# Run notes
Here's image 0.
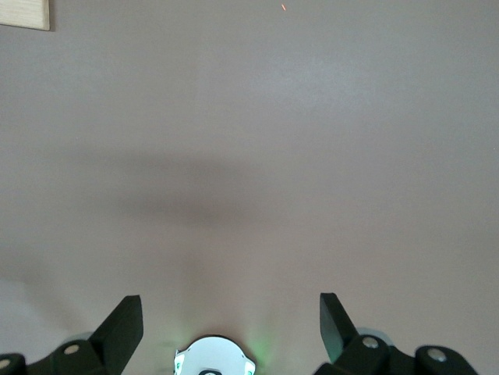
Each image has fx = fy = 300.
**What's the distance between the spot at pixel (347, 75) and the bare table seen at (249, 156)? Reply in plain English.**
Around 23.4 centimeters.

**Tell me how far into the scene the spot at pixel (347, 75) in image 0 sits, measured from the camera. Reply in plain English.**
The spot at pixel (347, 75) in image 0 sits about 54.8 centimeters away.

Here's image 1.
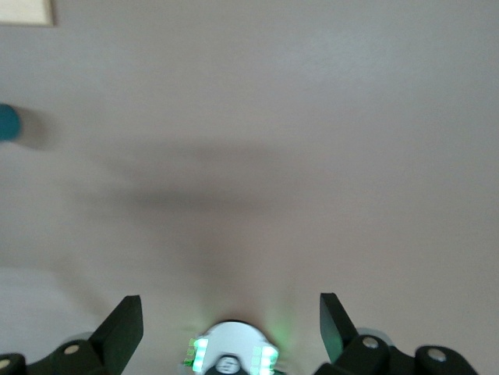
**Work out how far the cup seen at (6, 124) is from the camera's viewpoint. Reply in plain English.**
About 57.9 centimeters from the camera.

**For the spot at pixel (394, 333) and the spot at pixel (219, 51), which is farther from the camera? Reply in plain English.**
The spot at pixel (394, 333), it's more distant.

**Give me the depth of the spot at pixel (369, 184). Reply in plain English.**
It's roughly 56.8 centimeters from the lens.

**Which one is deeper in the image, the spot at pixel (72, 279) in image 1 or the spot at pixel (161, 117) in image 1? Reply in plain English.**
Farther: the spot at pixel (72, 279) in image 1

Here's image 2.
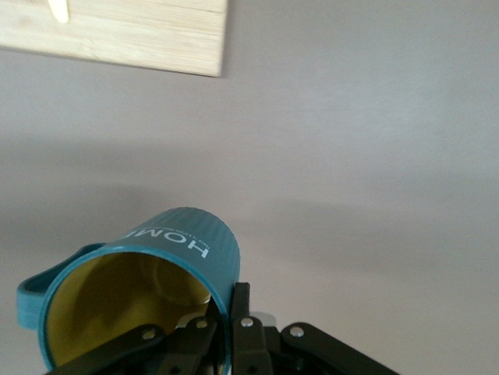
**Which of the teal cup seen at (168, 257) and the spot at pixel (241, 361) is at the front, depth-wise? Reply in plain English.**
Should be the spot at pixel (241, 361).

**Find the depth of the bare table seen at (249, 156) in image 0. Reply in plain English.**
Approximately 59.0 centimeters.

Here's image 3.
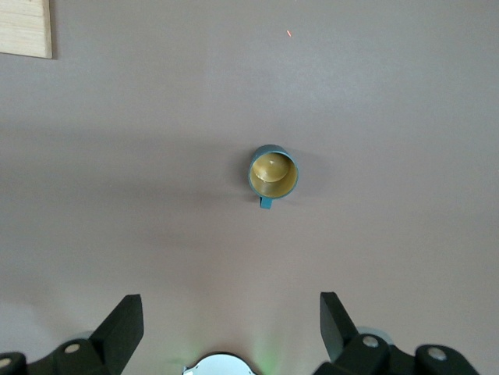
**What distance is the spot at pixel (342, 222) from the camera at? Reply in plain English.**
61.1 centimeters.

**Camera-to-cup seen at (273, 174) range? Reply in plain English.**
Depth: 57.6 centimeters.

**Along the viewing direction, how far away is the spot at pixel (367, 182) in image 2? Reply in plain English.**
About 37.4 centimeters.

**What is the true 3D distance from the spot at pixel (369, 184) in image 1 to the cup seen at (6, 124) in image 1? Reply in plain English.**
Roughly 70.6 centimeters.

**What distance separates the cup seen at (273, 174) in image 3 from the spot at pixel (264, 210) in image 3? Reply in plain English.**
Approximately 7.8 centimeters.

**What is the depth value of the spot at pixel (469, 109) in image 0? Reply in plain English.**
Depth: 55.7 centimeters.

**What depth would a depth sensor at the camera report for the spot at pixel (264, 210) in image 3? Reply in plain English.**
60.8 centimeters from the camera.

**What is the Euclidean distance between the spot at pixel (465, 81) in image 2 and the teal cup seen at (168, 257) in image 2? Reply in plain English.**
It's about 39.8 centimeters.

